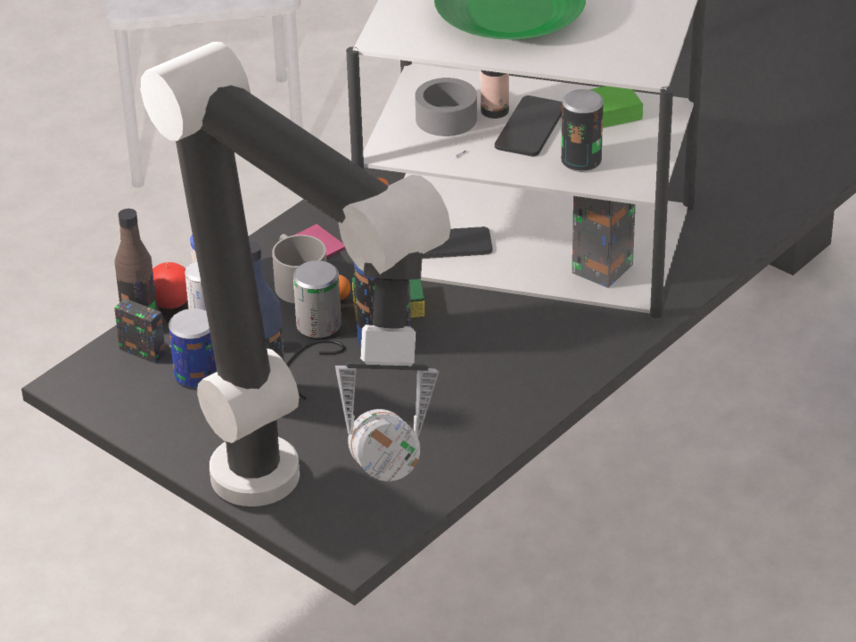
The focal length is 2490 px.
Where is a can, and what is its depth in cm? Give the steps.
Location: (581, 130)
Edges: (581, 171), (582, 89)
Apparent size = √((582 - 581)² + (171 - 89)²) = 82 px
Physical size ≈ 13.4 cm
Distance = focal length · physical size / apparent size = 2490 · 13.4 / 82 = 406.9 cm
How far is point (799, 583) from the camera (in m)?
4.761
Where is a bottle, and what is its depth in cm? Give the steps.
Location: (134, 263)
Edges: (114, 262), (150, 258)
Apparent size = √((150 - 114)² + (262 - 258)²) = 36 px
Physical size ≈ 5.8 cm
Distance = focal length · physical size / apparent size = 2490 · 5.8 / 36 = 401.2 cm
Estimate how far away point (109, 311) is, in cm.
545.2
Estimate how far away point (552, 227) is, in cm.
427.8
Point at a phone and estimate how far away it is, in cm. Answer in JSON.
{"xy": [530, 126], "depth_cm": 412.0}
